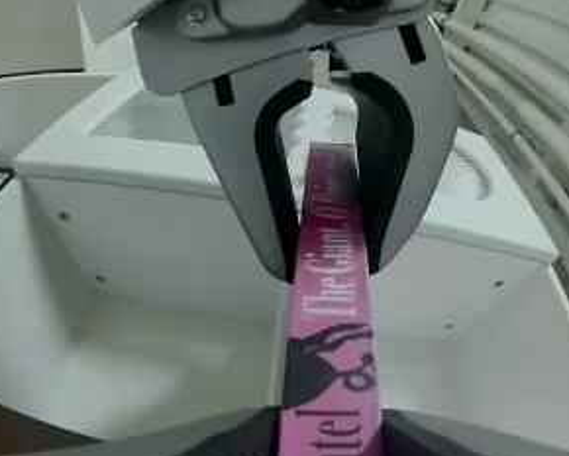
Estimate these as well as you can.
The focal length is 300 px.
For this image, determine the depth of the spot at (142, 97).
16.5 in

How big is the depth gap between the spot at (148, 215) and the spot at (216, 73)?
8.3 in

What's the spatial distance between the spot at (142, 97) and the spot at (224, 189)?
15.5 in

